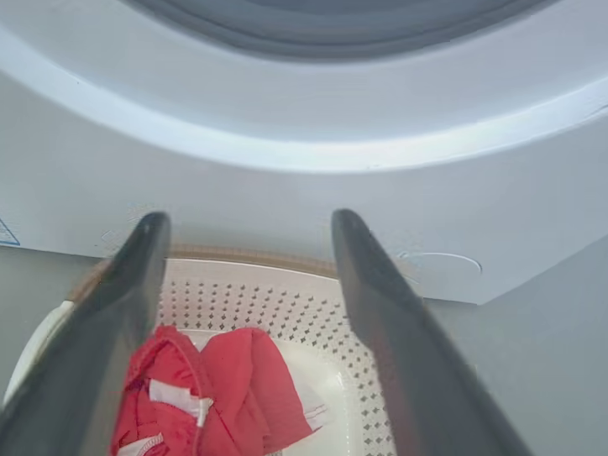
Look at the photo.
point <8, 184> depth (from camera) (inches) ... 13
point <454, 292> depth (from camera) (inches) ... 19
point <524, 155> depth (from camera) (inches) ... 11
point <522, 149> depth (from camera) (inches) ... 11
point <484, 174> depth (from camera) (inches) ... 12
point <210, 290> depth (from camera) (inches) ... 15
